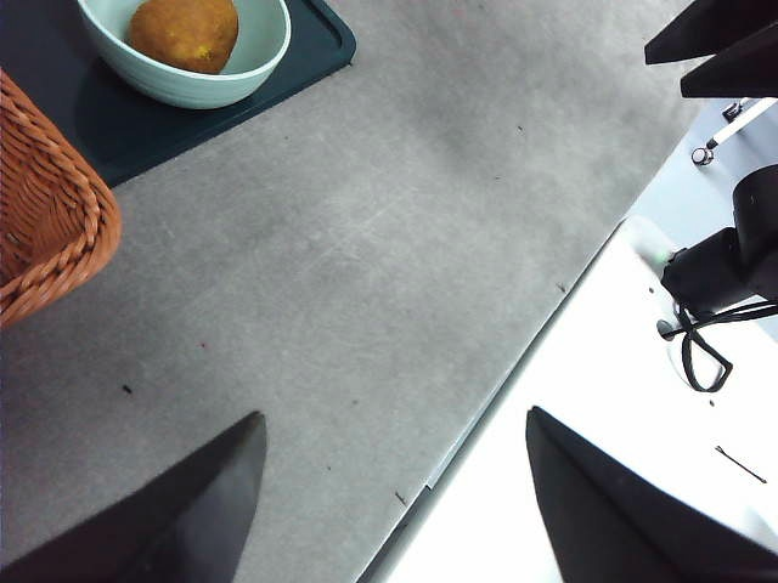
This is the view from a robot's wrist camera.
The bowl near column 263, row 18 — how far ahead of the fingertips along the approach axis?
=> Roughly 29.8 centimeters ahead of the tips.
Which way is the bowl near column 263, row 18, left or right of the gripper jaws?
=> For the bowl near column 263, row 18, it's left.
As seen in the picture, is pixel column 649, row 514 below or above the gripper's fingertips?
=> Pixel column 649, row 514 appears below the gripper's fingertips in the picture.
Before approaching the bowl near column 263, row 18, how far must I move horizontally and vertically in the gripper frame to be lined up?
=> Shift 9.0 centimeters left and 11.2 centimeters up.
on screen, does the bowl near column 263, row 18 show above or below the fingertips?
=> The bowl near column 263, row 18 appears above the fingertips in the photo.
